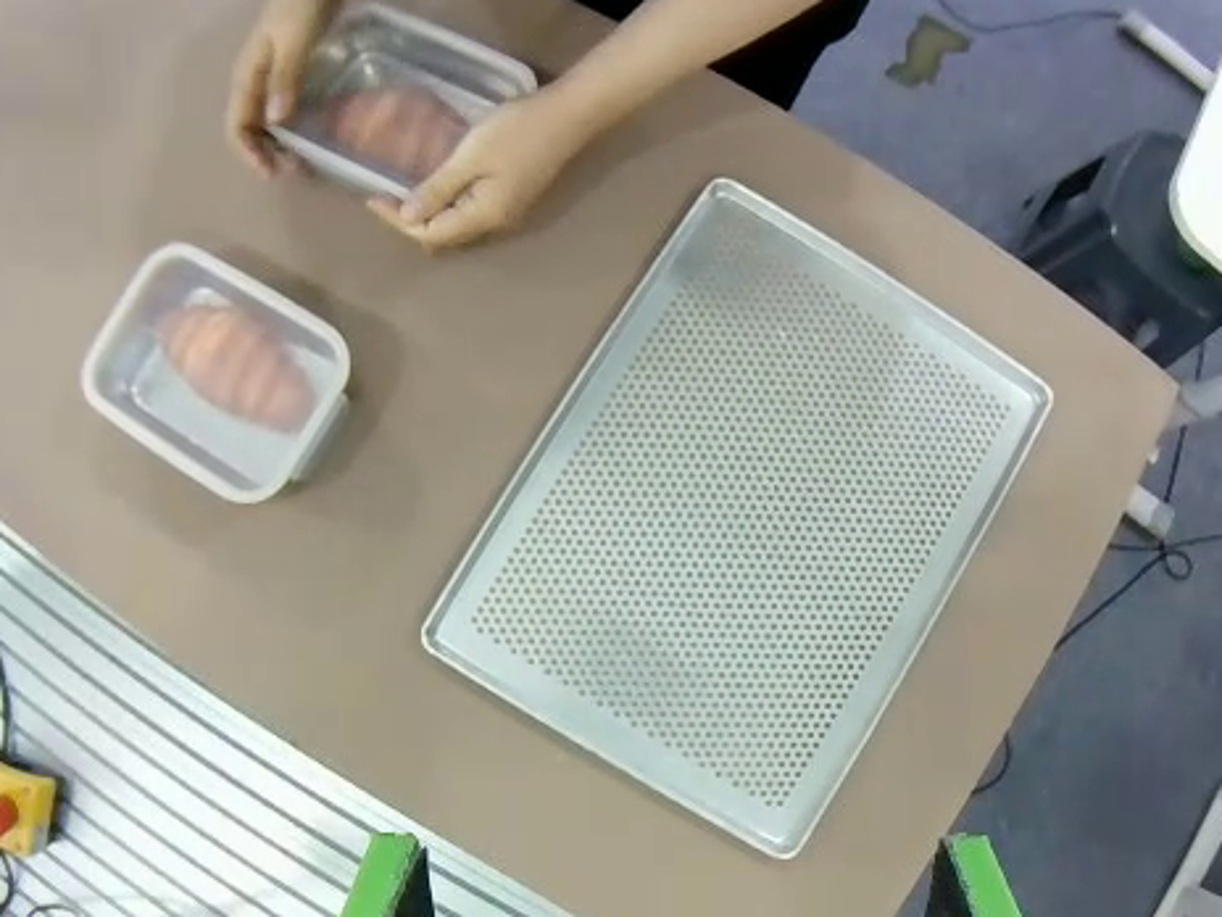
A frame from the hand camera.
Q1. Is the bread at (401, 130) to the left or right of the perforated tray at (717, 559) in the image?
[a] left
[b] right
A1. [a]

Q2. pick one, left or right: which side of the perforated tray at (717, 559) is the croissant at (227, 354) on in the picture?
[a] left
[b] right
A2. [a]

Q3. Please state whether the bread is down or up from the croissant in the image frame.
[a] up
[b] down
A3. [a]

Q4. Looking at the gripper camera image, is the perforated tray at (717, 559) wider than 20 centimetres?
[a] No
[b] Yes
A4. [b]

